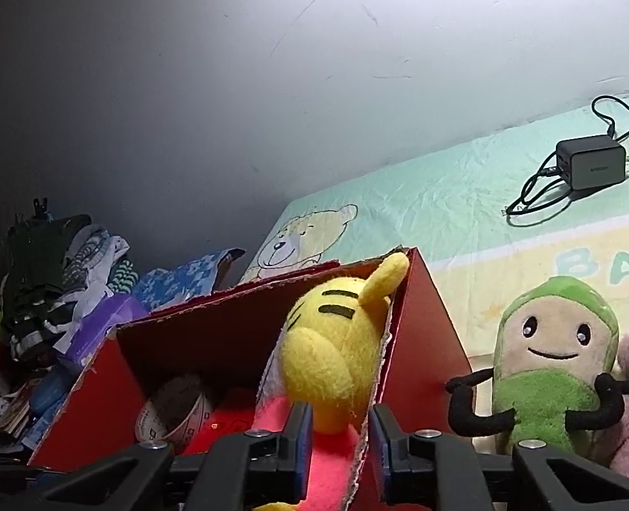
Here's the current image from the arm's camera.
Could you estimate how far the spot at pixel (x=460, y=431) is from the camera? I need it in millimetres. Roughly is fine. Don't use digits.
Two hundred twenty-eight millimetres.
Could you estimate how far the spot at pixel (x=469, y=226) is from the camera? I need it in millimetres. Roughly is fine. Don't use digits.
Four hundred ninety-one millimetres.
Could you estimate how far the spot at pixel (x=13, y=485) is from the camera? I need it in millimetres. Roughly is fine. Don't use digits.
One hundred seventy-one millimetres.
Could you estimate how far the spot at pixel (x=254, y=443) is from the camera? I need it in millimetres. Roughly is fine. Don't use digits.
Ninety-one millimetres.
